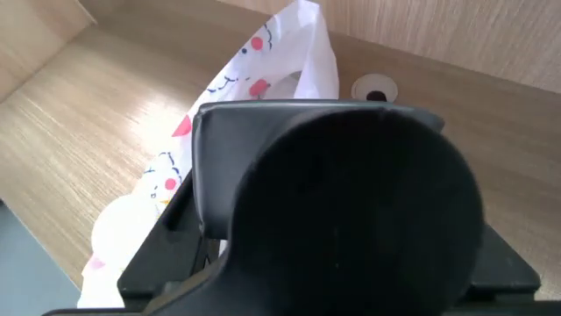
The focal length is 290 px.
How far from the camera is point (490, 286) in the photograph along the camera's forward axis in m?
0.08

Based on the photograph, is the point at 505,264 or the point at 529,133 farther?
the point at 529,133

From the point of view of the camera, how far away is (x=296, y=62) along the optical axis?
0.32 metres

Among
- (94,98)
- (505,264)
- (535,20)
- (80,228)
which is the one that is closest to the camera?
(505,264)

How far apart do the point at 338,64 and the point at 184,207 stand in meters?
0.39

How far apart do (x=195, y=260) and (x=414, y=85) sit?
39.5 cm

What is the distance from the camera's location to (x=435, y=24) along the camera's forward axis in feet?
1.15

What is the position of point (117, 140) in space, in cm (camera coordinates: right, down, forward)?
(-24.6, -2.5, 43.2)

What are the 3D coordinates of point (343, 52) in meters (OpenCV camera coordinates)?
(0.099, -0.162, 0.446)

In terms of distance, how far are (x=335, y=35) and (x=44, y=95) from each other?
530mm

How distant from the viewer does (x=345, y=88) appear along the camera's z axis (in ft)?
1.37

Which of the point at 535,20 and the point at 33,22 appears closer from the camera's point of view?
the point at 535,20

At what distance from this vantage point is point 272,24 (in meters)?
0.31

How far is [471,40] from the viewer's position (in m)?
0.34

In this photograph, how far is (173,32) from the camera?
1.802 feet

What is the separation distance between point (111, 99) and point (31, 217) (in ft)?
0.69

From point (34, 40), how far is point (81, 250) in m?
0.43

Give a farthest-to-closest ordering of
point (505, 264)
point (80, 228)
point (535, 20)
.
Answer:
point (80, 228), point (535, 20), point (505, 264)

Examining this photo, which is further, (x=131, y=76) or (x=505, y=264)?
(x=131, y=76)

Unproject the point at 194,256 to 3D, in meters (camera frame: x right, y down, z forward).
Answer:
(-0.026, 0.031, 0.088)

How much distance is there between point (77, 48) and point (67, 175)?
31.1 centimetres

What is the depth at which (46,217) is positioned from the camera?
15.11 inches

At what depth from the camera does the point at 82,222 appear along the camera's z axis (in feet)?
1.22
